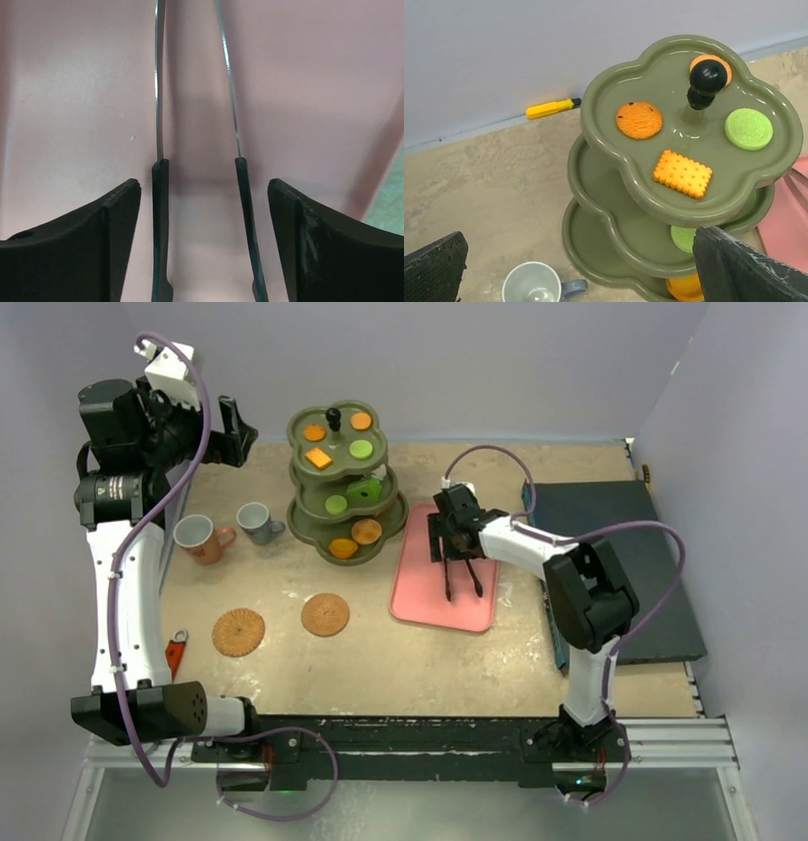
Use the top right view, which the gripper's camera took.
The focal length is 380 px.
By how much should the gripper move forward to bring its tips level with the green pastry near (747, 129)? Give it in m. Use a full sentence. The approach depth from the fingertips to the green pastry near (747, 129) is about 0.187 metres.
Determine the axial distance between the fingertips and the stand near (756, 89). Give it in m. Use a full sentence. In the gripper's forward direction, the gap from the tips to the stand near (756, 89) measures 0.231 metres.
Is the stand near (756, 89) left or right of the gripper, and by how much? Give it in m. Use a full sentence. To line the gripper up with the stand near (756, 89), it needs to move 0.157 metres to the right.
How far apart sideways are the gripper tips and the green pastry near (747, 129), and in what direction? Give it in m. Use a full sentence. Measured sideways from the fingers, the position of the green pastry near (747, 129) is 0.140 metres to the right.
